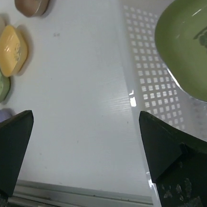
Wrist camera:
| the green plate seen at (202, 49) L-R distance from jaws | Right: 152 mm. |
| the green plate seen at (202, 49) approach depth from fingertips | 121 mm. |
